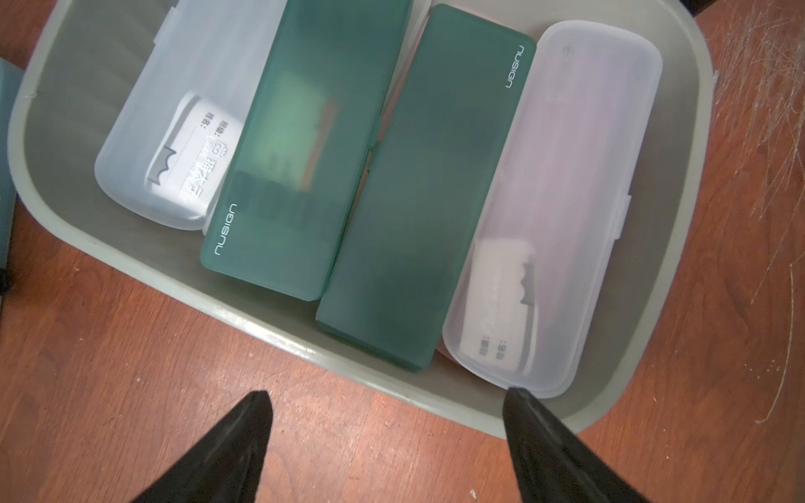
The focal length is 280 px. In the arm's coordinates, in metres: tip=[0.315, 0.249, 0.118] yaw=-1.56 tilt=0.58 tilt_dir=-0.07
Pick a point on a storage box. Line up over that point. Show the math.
Storage box: at (96, 42)
Going straight down, the gripper lands at: (389, 368)
Gap right in the image ~ -0.182 m
Gap up in the image ~ 0.178 m
Image right, in the arm's axes = (cos(yaw), sin(yaw)) = (cos(-1.56), sin(-1.56)) = (0.011, -1.000)
Image up, in the arm's axes = (-sin(yaw), cos(yaw)) = (1.000, 0.011)
Move = gap right * image right + gap up * image up = -0.182 * (0.011, -1.000) + 0.178 * (1.000, 0.011) = (0.176, 0.184) m
Target = tip + move = (0.315, 0.249) + (0.176, 0.184) = (0.491, 0.433) m
Length of the move = sqrt(0.176**2 + 0.184**2) = 0.255 m
Lined up before the move (within 0.02 m)? 0.255 >= 0.02, so no
